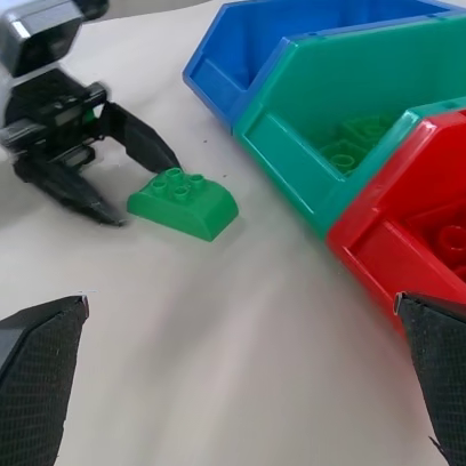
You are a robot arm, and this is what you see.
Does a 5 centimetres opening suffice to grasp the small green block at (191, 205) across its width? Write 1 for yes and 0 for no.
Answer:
1
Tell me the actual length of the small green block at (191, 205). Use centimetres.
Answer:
5.5
